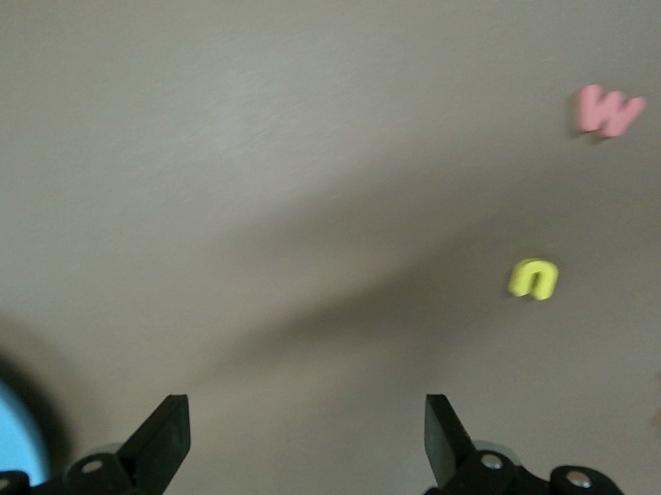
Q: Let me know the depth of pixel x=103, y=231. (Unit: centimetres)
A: 24.4 centimetres
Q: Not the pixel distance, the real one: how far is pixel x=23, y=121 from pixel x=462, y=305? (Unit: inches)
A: 11.2 inches
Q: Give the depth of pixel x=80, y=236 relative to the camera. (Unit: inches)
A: 9.6 inches
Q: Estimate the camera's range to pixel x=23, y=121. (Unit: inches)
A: 9.0 inches
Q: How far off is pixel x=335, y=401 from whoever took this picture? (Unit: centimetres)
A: 27.2 centimetres
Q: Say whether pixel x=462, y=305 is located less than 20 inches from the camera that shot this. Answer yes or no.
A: Yes
